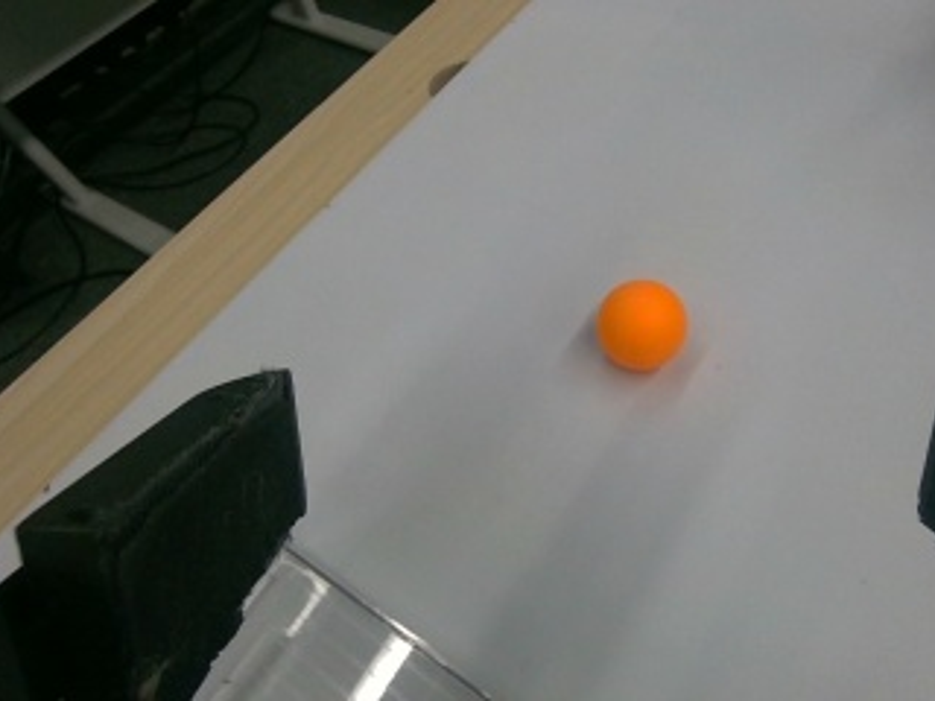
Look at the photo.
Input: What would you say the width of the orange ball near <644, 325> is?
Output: approximately 38 millimetres
